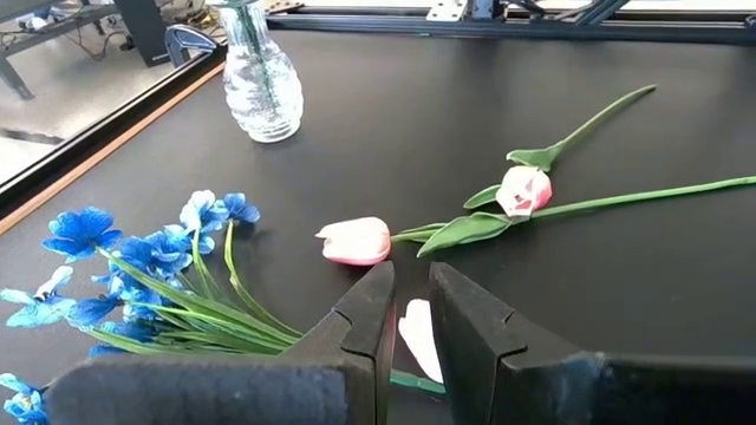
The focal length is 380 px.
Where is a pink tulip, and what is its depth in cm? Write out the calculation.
Position in the image: (358, 237)
Opposite edges: (323, 249), (389, 237)
Apparent span = sqrt((389 - 323)^2 + (249 - 237)^2) = 67 px
Actual span: about 4.5 cm
Distance from the camera = focal length * actual span / apparent span = 380 * 4.5 / 67 = 25.5 cm
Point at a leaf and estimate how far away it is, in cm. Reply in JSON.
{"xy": [468, 229], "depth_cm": 26.2}
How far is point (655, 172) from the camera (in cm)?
31.2
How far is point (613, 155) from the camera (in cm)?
33.2
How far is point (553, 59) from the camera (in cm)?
47.5
